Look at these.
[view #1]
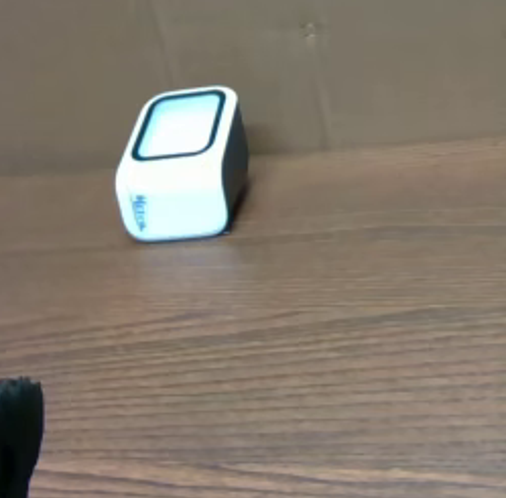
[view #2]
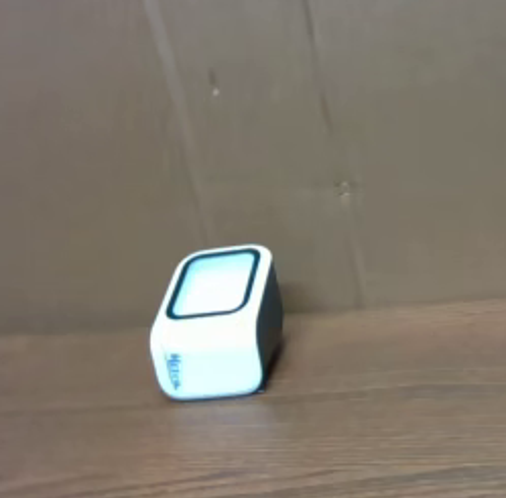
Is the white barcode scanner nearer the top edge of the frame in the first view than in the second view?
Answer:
yes
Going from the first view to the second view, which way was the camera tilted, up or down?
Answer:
up
